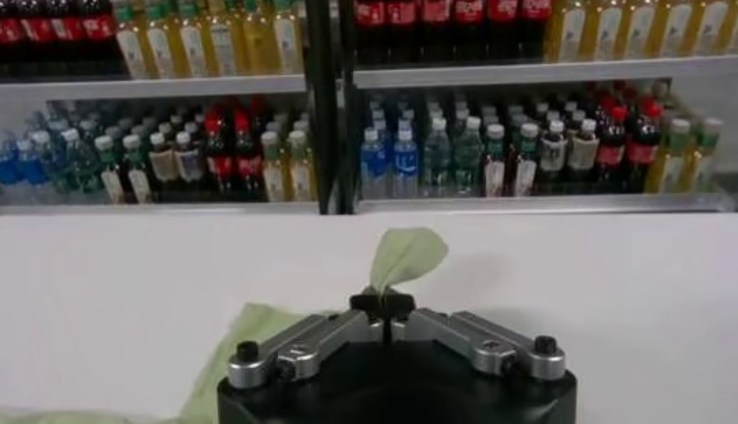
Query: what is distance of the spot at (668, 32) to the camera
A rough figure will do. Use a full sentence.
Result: Seen from the camera, the spot at (668, 32) lies at a depth of 37 in.
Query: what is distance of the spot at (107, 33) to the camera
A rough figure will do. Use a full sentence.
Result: Seen from the camera, the spot at (107, 33) lies at a depth of 40 in.
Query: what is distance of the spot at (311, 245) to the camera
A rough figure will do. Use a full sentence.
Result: Seen from the camera, the spot at (311, 245) lies at a depth of 14 in.
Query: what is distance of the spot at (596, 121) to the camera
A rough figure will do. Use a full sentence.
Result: Seen from the camera, the spot at (596, 121) lies at a depth of 43 in.
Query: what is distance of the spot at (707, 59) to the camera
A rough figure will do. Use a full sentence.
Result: Seen from the camera, the spot at (707, 59) lies at a depth of 37 in.
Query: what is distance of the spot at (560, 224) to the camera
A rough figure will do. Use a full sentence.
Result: Seen from the camera, the spot at (560, 224) lies at a depth of 14 in.
